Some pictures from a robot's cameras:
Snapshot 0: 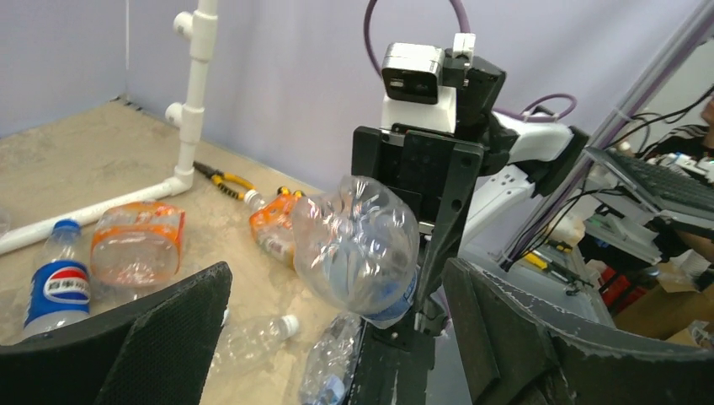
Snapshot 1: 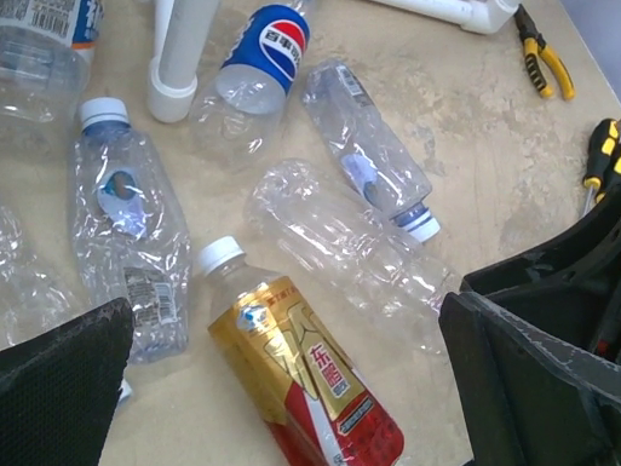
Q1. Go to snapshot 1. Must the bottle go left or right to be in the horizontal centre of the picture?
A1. right

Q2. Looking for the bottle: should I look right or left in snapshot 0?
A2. left

